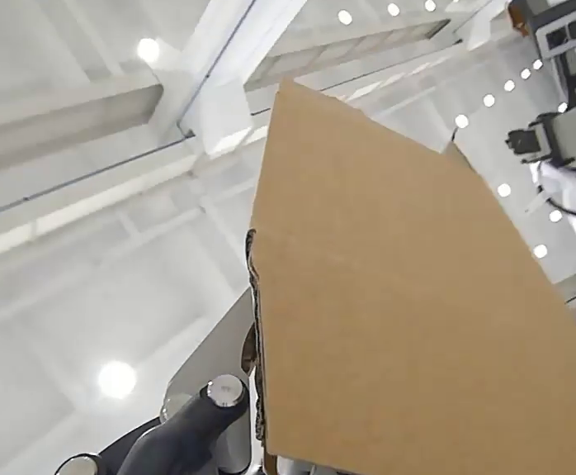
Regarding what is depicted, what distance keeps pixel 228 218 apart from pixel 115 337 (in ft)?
5.02

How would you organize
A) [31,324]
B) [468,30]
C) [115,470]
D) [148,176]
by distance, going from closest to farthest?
[115,470]
[31,324]
[148,176]
[468,30]

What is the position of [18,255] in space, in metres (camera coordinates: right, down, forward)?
(-2.156, 0.139, 3.069)

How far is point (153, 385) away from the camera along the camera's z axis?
10.129ft

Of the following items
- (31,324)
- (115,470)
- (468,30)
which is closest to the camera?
(115,470)

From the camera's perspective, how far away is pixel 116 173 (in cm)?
334.3

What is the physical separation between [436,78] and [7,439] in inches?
261.20

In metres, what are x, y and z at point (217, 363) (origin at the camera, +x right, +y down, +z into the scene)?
(-0.019, 0.031, 0.097)

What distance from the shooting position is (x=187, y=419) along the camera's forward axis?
79 millimetres

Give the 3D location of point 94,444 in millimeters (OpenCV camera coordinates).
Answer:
(-1495, 1573, 2843)

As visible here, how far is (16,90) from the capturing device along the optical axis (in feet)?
10.33

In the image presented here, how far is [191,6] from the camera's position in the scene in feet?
13.78

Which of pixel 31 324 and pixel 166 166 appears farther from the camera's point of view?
pixel 166 166

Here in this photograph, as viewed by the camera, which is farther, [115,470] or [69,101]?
[69,101]

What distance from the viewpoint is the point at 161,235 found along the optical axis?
359.6cm

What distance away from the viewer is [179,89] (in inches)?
151.12

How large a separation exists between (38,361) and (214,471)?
137.93 inches

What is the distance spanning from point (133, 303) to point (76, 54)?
2233 mm

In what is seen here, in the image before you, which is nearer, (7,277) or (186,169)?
(7,277)

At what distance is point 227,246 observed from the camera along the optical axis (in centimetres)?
386.3

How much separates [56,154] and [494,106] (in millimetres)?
5999

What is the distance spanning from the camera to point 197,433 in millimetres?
76

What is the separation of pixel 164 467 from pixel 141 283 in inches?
140.59
